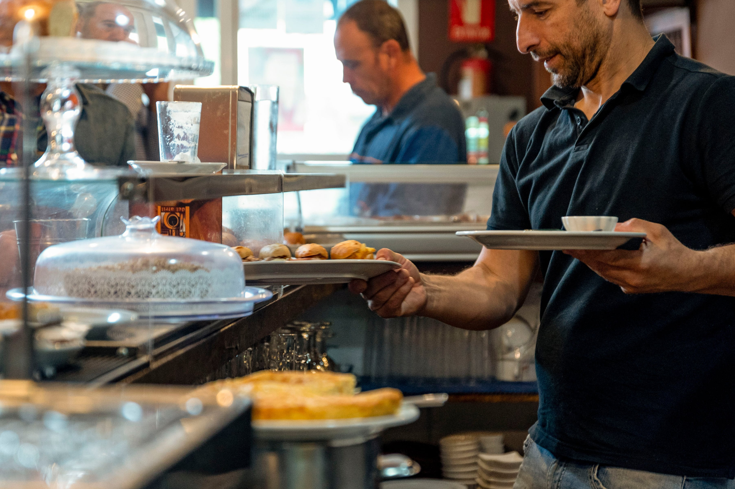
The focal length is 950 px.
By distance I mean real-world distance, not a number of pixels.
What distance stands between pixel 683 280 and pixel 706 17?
10.8 ft

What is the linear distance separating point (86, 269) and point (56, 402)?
1.57ft

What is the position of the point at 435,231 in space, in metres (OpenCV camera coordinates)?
(0.22, -0.04, 3.14)

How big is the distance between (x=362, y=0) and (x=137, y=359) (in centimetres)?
336

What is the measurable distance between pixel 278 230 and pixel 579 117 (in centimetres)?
76

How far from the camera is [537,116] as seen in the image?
2153 millimetres

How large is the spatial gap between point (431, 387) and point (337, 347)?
1.41ft

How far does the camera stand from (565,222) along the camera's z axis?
162 cm

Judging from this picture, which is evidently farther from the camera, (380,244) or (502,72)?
(502,72)

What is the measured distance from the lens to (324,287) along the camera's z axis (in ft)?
8.56

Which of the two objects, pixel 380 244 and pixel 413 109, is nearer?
pixel 380 244

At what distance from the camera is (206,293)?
53.9 inches

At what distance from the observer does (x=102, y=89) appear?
10.9 feet

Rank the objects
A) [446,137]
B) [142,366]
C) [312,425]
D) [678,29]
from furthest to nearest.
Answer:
[678,29] > [446,137] > [142,366] > [312,425]

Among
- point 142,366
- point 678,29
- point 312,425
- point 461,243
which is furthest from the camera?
point 678,29

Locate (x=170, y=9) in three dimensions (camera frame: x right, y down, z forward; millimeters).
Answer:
(-276, -330, 1321)

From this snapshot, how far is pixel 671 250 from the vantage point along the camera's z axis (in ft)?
5.15

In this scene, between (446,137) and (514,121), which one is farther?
(514,121)

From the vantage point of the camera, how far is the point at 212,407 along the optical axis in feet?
2.99

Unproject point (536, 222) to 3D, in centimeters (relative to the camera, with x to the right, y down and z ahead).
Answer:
(36, -5, 204)

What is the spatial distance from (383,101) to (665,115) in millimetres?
2507

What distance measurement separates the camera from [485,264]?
2185 millimetres

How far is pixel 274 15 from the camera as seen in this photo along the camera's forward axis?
6.33 metres
